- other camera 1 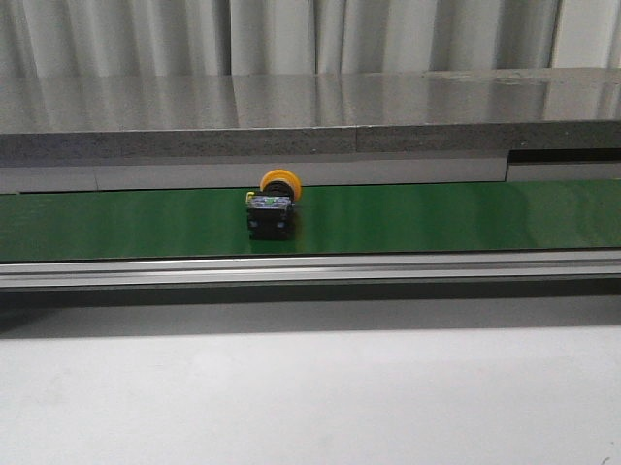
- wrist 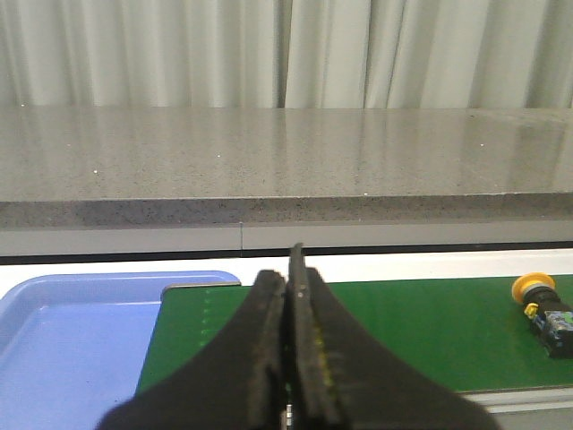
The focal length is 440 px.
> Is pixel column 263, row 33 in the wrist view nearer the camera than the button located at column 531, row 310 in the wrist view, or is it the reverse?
the button located at column 531, row 310 in the wrist view
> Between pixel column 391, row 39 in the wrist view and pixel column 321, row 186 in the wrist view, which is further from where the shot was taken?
pixel column 391, row 39 in the wrist view
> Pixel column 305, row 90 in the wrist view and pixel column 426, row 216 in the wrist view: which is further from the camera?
pixel column 305, row 90 in the wrist view
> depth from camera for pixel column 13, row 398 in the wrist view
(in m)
0.394 meters
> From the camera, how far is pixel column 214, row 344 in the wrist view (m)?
0.076 meters
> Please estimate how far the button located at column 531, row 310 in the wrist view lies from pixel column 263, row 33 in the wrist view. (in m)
0.813 meters
